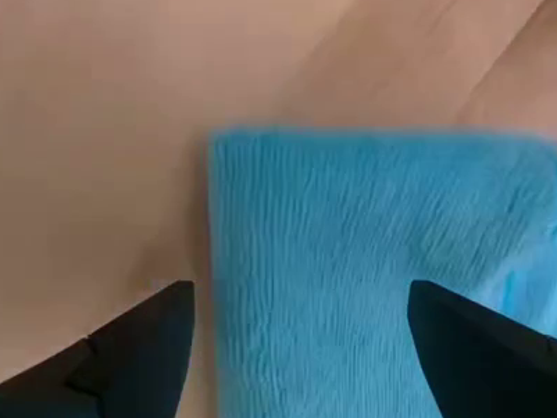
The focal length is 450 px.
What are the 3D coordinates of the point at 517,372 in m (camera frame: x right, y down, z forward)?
(0.038, 0.026, 0.070)

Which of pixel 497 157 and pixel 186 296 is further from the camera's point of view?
pixel 497 157

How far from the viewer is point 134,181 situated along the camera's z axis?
0.105 meters

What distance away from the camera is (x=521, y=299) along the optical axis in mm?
169

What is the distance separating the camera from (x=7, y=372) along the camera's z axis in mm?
101

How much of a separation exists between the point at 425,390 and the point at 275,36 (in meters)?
0.126

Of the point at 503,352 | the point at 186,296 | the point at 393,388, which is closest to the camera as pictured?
the point at 503,352

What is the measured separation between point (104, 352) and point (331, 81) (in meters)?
0.087

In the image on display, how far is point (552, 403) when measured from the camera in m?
0.064

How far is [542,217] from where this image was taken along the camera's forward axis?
0.160m

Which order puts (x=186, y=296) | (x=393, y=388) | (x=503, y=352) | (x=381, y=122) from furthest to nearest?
(x=393, y=388) > (x=381, y=122) > (x=186, y=296) > (x=503, y=352)

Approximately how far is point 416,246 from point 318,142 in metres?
0.048

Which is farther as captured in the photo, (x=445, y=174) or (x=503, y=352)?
(x=445, y=174)

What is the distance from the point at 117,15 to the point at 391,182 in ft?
0.276

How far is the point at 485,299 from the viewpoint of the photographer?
0.159 m

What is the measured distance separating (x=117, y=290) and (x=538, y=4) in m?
0.151

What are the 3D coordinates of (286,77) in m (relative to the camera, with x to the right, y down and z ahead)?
(0.002, -0.033, 0.115)

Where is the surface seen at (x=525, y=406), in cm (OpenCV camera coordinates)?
(3.8, 3.0, 6.9)

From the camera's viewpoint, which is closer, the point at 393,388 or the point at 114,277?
the point at 114,277

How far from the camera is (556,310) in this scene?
17.8cm

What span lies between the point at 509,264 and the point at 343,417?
0.079 metres

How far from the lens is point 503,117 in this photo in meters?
0.147

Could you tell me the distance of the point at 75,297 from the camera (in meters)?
0.104
